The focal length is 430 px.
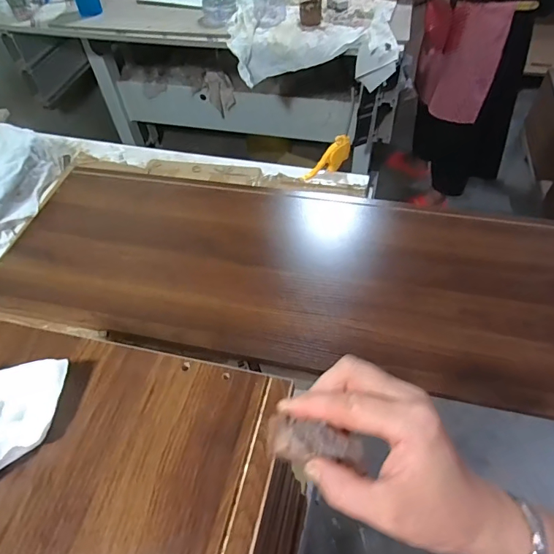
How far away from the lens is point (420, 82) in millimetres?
1563

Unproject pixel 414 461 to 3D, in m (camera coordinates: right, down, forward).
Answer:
(0.076, 0.102, 0.236)

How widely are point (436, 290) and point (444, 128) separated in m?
1.221

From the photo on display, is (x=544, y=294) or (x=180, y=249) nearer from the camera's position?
(x=544, y=294)

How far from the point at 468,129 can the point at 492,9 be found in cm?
42.2

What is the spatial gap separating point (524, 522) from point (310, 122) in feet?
5.352

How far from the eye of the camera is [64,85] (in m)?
1.768

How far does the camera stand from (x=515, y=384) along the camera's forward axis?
55.7cm

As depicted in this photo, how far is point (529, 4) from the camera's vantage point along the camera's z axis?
124.2 cm

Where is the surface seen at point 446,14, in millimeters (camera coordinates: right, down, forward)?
(535, -828, 1346)

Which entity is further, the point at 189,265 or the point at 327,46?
the point at 327,46

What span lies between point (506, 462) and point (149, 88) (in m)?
1.977

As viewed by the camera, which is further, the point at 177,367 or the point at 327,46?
the point at 327,46

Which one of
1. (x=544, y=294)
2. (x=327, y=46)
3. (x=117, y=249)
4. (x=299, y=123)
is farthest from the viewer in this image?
(x=299, y=123)

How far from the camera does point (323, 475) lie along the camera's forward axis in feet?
0.827

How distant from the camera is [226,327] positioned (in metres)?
0.642

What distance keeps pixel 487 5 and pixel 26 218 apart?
1344 mm

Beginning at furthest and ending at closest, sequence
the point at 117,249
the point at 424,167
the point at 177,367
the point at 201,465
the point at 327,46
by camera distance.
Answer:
the point at 424,167 → the point at 327,46 → the point at 117,249 → the point at 177,367 → the point at 201,465

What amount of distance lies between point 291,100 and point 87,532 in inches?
66.09

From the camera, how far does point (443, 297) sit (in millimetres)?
648

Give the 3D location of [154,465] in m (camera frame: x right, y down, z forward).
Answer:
(-0.078, 0.120, 0.272)

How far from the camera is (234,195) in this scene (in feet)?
2.652

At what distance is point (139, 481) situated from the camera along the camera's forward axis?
0.267 meters
